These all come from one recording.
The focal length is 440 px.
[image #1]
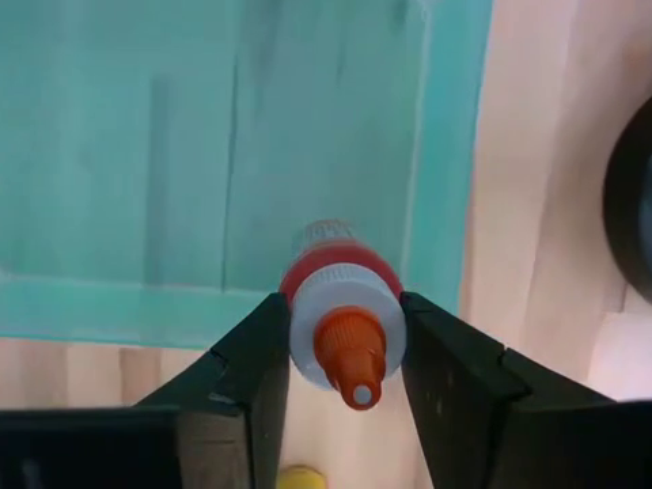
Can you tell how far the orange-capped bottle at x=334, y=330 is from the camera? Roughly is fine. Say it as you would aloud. Four inches.
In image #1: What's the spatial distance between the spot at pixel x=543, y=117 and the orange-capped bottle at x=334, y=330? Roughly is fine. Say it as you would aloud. Eight inches.
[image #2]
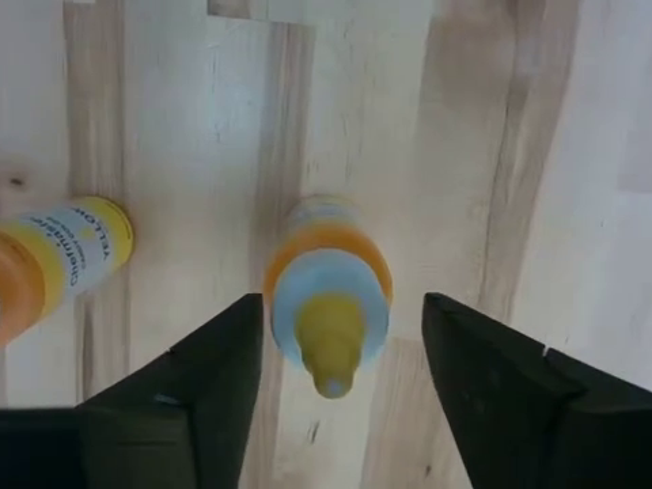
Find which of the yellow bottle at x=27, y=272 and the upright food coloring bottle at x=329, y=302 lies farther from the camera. The yellow bottle.
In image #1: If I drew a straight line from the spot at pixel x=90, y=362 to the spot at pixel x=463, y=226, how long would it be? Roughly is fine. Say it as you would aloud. Nine inches.
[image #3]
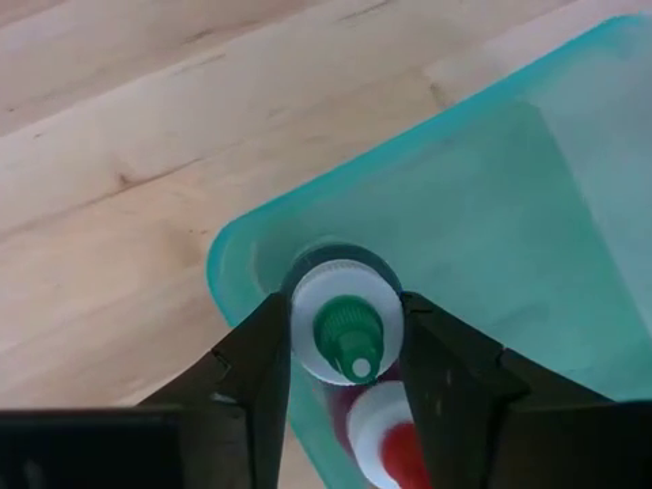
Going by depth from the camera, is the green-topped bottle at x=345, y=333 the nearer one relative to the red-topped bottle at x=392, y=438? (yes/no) Yes.
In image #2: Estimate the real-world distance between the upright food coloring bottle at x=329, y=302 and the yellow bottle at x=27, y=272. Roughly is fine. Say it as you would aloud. Three inches.
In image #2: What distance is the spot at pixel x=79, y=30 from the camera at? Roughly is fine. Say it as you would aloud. Seven inches.
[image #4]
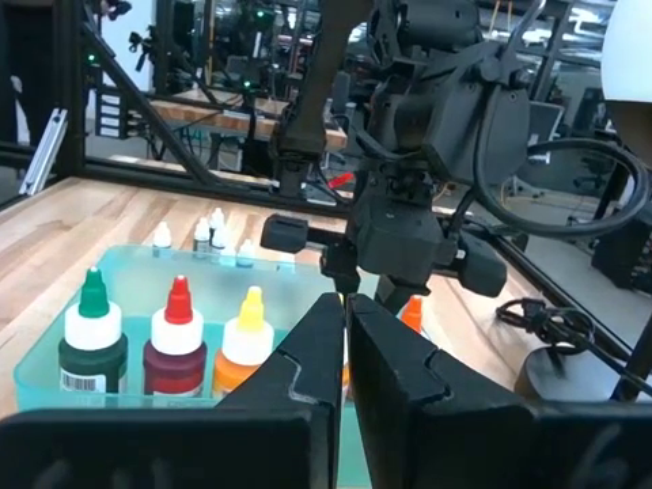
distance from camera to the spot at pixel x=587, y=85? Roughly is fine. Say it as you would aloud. One hundred seventy-eight inches.
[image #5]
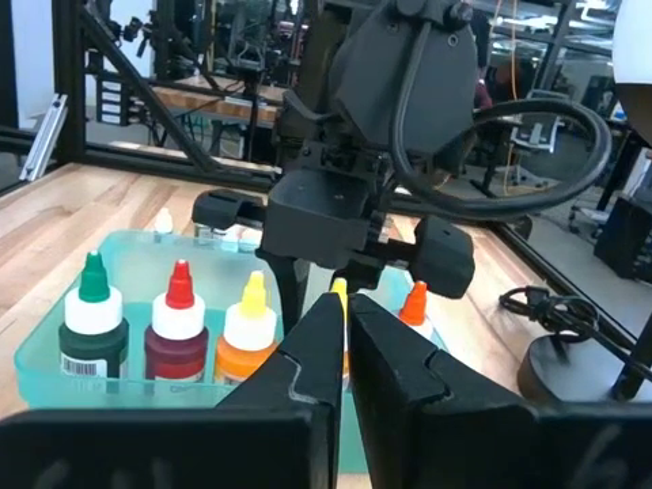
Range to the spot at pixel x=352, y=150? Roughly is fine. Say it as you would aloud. Ten inches.
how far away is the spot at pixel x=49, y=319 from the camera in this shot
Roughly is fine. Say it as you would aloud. Ten inches.
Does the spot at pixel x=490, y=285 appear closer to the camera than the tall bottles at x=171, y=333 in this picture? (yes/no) No.
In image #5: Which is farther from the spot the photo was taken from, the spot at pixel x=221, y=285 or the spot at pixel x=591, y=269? The spot at pixel x=591, y=269.
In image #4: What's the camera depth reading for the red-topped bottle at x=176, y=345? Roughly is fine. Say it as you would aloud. Nine inches.
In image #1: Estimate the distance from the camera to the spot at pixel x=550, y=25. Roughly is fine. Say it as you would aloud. Nine inches.
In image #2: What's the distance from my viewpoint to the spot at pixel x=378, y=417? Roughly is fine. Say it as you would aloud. Eight inches.
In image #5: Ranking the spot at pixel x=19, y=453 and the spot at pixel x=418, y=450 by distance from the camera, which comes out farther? The spot at pixel x=418, y=450.
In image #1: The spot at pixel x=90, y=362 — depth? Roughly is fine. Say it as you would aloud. Ten inches.
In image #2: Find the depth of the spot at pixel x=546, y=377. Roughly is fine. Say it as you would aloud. Three inches.
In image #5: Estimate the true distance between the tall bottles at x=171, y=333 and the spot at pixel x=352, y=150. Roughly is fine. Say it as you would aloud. Six inches.
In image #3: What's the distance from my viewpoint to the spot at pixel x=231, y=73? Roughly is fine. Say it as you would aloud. Eight inches.
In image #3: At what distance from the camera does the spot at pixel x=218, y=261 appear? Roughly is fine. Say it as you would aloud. Eight inches.
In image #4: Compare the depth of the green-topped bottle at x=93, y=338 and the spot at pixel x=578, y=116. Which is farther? The spot at pixel x=578, y=116.
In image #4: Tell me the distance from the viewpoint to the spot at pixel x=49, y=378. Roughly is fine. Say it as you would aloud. Nine inches.
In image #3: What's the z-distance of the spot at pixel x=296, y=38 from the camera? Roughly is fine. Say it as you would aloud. Eight inches.
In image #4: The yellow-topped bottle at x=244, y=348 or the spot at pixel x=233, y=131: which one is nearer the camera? The yellow-topped bottle at x=244, y=348.
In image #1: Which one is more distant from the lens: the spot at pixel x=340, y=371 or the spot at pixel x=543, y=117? The spot at pixel x=543, y=117.
